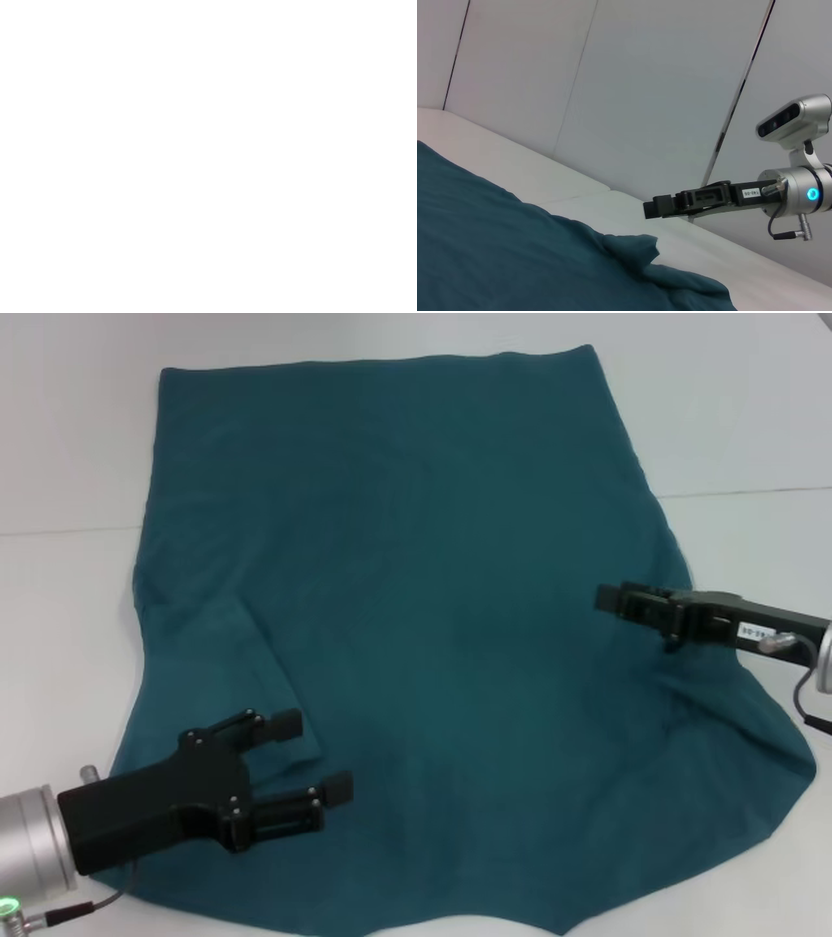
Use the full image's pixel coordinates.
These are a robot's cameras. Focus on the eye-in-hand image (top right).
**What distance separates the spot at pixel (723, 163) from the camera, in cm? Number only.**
78

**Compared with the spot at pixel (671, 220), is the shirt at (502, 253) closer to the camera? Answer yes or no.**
Yes.

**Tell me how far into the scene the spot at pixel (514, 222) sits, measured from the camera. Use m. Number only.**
0.53

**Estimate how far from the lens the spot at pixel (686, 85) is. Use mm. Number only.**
807

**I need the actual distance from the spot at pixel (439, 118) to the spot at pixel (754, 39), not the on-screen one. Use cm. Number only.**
75

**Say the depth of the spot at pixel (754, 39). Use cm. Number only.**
75

